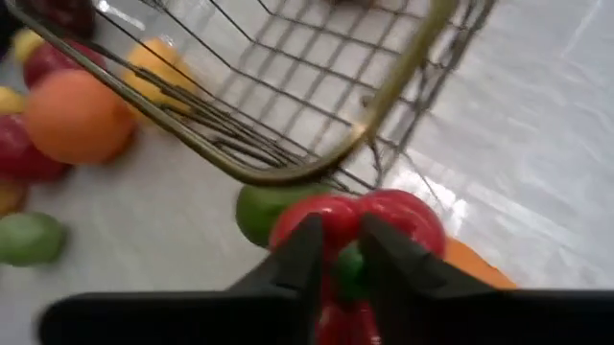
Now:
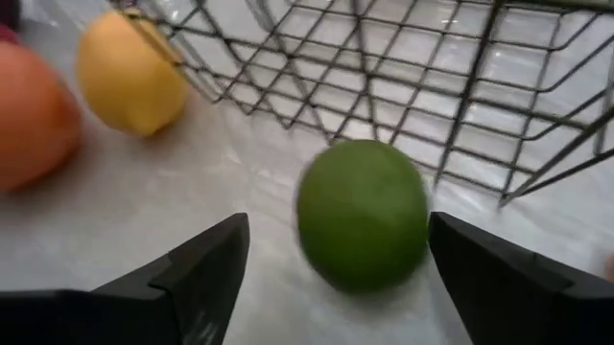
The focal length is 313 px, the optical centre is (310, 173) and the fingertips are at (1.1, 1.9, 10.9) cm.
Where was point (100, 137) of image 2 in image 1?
[145, 125]
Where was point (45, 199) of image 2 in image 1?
[119, 167]
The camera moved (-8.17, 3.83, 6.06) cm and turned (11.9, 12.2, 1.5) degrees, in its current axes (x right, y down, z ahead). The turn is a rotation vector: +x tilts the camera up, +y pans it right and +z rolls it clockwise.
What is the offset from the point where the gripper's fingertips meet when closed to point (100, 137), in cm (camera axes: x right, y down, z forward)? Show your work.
Same point in image 1: (145, 125)
Lens distortion: small
Without the rotation = (145, 125) rotated by (-11.9, -12.2, -1.5) degrees = (49, 194)
Disparity in y = 194 − 137 = 57 px
Pixels from centre = 194 − 173 = 21 px
Depth = (focal length × move down − pixels from centre × move ahead) ÷ disparity = (313 × 3.83 − 21 × 6.06) ÷ 57 = (1198.79 − 127.26) ÷ 57 = 1071.53 ÷ 57 = 18.8 cm
Right of the camera ≈ -12.8 cm
Down from the camera ≈ -2.2 cm
Offset = (right, down, depth) − fingertips = (-12.8, -2.2, 18.8) − (1.1, 1.9, 10.9) = (-13.9, -4.1, 7.9) cm
If I closed now, would that point be between the fingertips? no
